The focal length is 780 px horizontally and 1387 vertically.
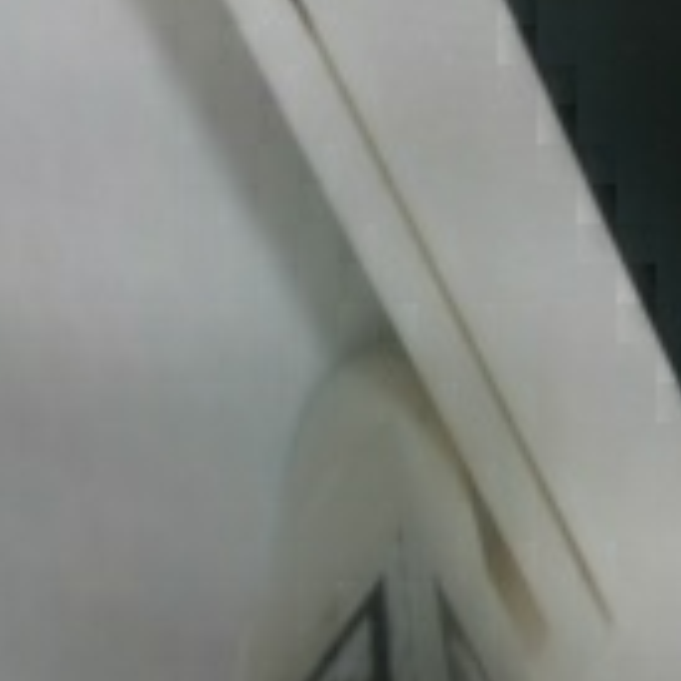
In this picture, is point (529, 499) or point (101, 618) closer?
point (529, 499)

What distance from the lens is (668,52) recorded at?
13.4 centimetres

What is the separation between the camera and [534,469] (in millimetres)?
117

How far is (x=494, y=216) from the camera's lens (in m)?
0.110

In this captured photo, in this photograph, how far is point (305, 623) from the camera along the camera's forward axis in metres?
0.089

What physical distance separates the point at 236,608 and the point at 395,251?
58 millimetres

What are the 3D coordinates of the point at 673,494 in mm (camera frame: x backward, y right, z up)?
(-118, 51, -13)

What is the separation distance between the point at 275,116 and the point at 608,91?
0.058 m

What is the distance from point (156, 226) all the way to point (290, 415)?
0.096 ft

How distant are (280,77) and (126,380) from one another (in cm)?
5.1

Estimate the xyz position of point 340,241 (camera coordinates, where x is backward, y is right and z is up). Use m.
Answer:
(-0.136, 0.000, 0.010)

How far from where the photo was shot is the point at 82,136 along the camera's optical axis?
0.133 m

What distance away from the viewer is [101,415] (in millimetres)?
141

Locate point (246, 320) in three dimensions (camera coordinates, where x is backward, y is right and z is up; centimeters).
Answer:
(-13.8, -1.6, 0.2)

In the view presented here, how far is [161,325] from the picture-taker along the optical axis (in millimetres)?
138

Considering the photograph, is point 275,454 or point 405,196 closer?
point 405,196

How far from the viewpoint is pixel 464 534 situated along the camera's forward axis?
11.3 centimetres

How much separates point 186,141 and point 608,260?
69 mm

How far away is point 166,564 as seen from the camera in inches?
5.74

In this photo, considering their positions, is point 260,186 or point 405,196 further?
point 260,186

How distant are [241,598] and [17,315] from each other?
0.048m
